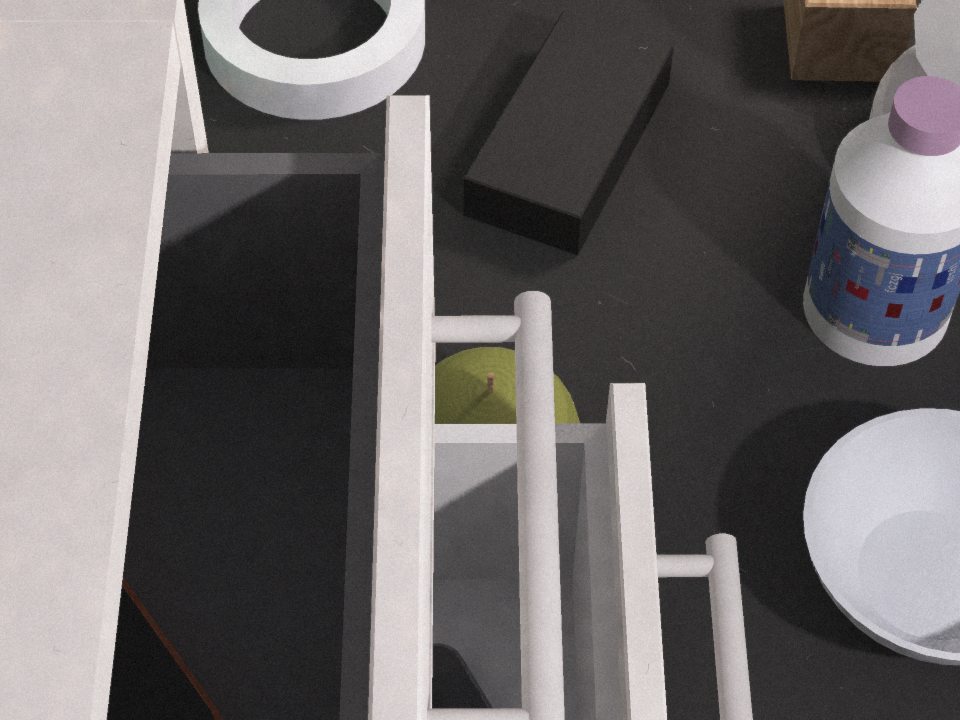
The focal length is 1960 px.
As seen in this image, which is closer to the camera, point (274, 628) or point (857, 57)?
point (274, 628)

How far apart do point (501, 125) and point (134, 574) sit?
354 mm

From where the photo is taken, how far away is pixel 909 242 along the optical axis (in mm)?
775

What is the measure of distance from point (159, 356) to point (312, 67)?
0.306 meters

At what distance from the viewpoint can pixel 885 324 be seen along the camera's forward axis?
82.0 centimetres

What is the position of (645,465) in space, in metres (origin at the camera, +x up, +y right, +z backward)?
(-0.035, 0.055, -0.648)

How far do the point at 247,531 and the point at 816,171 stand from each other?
0.402 m

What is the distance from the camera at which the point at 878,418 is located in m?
0.781

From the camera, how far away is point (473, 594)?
2.481ft

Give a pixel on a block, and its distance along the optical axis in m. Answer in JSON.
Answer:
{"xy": [846, 37], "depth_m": 0.915}

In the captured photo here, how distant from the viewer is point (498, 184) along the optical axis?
2.842 feet

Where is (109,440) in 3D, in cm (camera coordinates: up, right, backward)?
(-1.9, -8.7, -46.0)

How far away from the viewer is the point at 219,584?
59.7cm

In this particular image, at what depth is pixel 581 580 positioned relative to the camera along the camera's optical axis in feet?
2.296

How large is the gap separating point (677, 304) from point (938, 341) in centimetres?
11.4

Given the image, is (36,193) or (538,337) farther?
(538,337)

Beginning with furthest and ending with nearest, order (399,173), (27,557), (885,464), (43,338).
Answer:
(885,464), (399,173), (43,338), (27,557)

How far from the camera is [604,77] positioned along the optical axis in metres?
0.904
